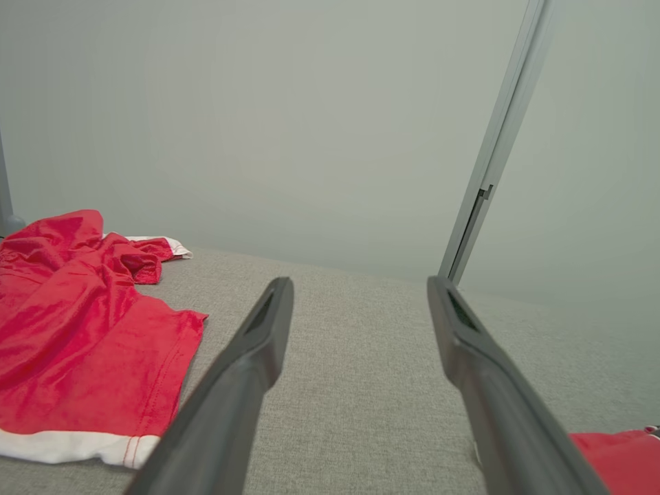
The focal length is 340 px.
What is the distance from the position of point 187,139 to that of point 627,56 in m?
0.90

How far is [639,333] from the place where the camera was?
1.569 ft

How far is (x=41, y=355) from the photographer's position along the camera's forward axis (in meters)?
0.25

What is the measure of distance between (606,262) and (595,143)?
309 mm

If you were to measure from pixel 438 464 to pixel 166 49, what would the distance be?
749mm

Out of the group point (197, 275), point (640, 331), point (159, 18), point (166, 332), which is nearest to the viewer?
point (166, 332)

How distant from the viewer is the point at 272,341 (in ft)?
0.27

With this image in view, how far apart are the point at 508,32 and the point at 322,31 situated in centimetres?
35.4

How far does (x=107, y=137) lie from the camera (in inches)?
27.42

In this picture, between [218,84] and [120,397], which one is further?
[218,84]

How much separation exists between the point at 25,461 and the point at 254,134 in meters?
0.60

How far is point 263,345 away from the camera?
78 millimetres

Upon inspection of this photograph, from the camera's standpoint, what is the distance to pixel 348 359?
0.31 metres

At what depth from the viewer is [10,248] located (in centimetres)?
40.4

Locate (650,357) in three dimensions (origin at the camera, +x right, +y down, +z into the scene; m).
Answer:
(0.428, 0.149, 0.404)

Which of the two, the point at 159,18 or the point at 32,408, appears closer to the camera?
the point at 32,408

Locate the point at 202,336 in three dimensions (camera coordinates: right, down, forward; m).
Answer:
(-0.110, 0.078, 0.309)

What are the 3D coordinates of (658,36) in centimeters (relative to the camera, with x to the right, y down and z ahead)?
(65.8, -42.8, 57.6)

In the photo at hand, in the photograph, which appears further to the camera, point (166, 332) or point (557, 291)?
point (557, 291)

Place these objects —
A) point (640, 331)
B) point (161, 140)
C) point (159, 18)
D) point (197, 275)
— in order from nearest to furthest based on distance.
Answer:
point (197, 275) → point (640, 331) → point (159, 18) → point (161, 140)

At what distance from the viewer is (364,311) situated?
15.42 inches

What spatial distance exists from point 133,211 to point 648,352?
94.6 cm

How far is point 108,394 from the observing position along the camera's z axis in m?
0.23
